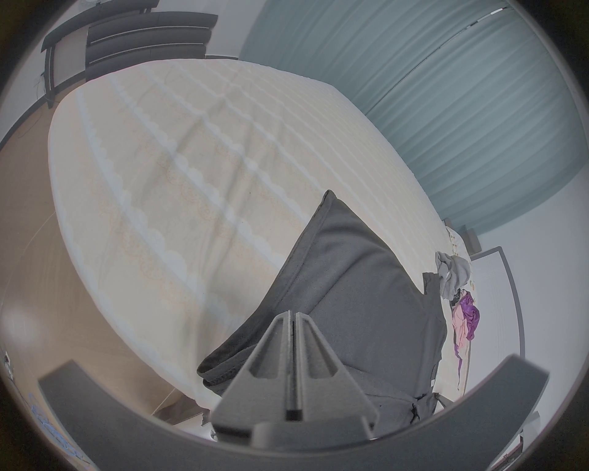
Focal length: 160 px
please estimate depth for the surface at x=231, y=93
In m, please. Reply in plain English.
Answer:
Its depth is about 0.251 metres.
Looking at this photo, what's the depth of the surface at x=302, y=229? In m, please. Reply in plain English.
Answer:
0.212 metres, roughly.
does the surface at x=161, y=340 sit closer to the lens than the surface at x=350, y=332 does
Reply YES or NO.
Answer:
YES
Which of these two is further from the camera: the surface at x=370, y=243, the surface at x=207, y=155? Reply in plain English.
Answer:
I'd go with the surface at x=370, y=243.
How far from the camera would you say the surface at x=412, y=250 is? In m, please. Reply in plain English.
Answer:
About 0.395 metres.
